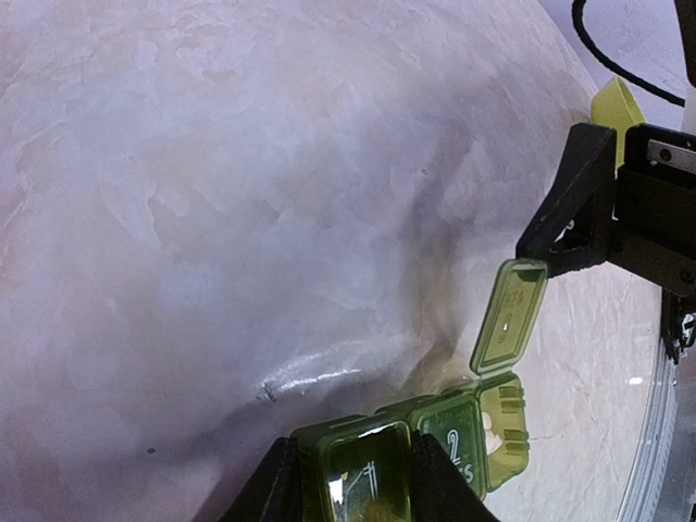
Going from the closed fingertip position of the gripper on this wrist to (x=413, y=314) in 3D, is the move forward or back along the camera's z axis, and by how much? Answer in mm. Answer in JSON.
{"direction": "forward", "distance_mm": 43}

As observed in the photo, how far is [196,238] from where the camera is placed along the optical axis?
0.102 metres

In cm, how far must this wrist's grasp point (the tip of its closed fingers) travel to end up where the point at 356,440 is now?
1.0

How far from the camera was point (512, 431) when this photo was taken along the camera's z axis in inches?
4.92

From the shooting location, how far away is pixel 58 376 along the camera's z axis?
7.3 cm

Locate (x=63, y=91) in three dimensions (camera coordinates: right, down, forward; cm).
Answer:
(-8.7, -5.2, 8.6)

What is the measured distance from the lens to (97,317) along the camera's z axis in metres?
0.083

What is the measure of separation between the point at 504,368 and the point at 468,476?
1.65 inches

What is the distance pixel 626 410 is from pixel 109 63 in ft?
1.255

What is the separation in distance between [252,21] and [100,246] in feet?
0.346

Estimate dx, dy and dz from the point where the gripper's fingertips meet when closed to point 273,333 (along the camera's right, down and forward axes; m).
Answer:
(-0.023, -0.030, 0.014)

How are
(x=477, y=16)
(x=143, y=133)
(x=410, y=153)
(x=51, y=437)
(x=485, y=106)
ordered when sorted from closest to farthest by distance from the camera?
(x=51, y=437), (x=143, y=133), (x=410, y=153), (x=485, y=106), (x=477, y=16)

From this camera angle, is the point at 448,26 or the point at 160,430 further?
the point at 448,26

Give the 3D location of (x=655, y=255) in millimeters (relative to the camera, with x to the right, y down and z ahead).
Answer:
(136, -3, 133)

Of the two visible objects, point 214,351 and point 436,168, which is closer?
point 214,351

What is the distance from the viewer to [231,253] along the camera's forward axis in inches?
4.20

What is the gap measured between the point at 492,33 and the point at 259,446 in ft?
1.015

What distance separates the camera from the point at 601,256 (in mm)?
153

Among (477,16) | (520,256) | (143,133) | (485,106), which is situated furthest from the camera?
(477,16)

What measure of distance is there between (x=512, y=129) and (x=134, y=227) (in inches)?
8.52

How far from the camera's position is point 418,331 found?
0.448ft

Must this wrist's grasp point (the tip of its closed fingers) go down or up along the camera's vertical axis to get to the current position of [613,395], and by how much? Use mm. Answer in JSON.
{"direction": "down", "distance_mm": 48}

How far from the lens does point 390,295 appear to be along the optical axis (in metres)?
0.134

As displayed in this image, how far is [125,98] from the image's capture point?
0.098m

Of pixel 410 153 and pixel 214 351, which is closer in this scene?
pixel 214 351

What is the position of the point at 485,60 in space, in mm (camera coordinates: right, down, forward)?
(93, -137, 226)

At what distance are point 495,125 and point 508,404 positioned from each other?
15.7 cm
